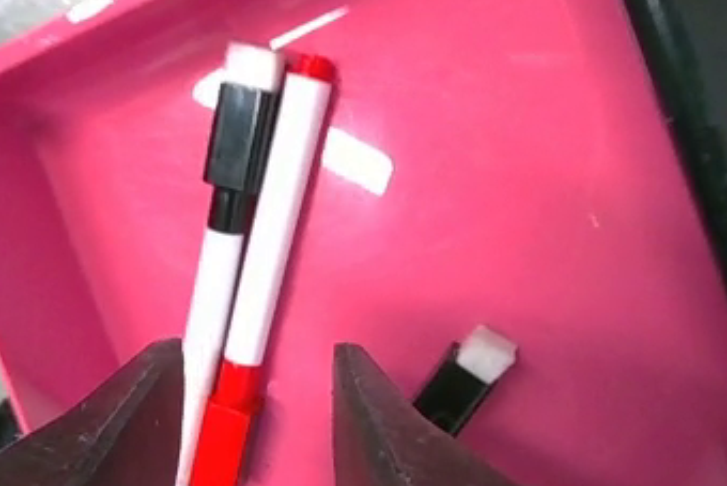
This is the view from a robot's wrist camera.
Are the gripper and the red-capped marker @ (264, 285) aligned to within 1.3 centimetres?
No.
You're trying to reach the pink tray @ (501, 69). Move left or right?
The answer is right.
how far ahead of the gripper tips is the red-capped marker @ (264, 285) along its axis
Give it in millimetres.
35 millimetres more.
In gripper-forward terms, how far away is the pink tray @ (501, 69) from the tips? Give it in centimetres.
6.1 centimetres.
